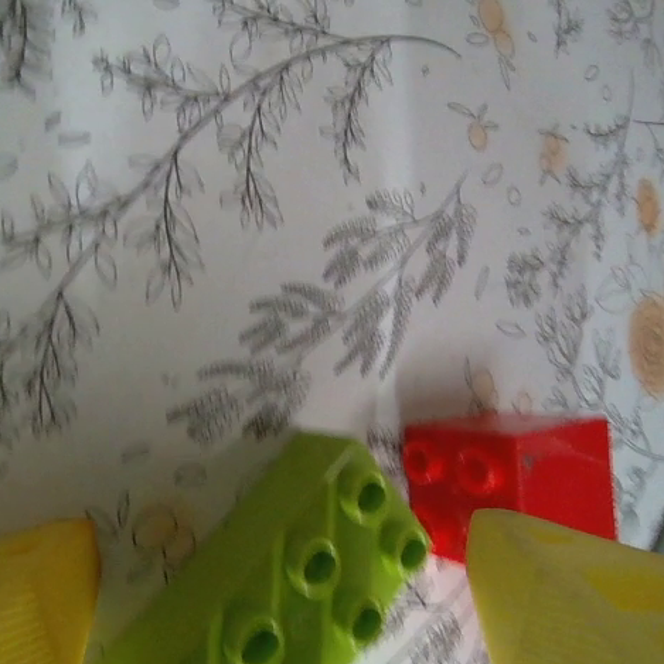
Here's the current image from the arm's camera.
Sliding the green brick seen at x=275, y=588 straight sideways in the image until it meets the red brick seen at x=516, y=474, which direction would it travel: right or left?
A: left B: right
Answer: B
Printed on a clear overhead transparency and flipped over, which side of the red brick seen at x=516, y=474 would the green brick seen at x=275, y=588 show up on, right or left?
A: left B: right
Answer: B
